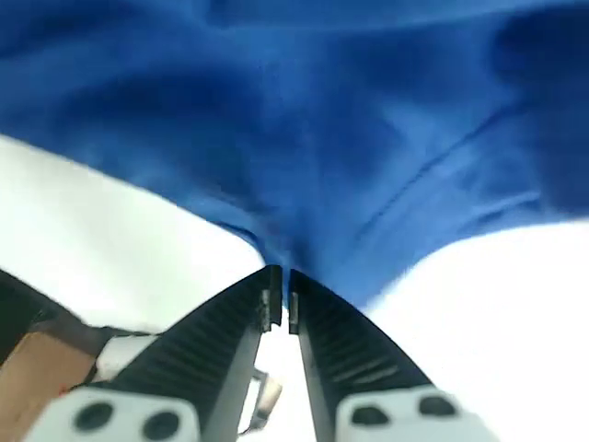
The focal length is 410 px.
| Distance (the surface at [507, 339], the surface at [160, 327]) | 17.9 centimetres |
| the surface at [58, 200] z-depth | 17.9 centimetres |
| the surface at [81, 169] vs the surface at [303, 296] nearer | the surface at [303, 296] |
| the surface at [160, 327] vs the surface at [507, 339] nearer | the surface at [507, 339] |
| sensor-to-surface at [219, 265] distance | 19.0 centimetres |
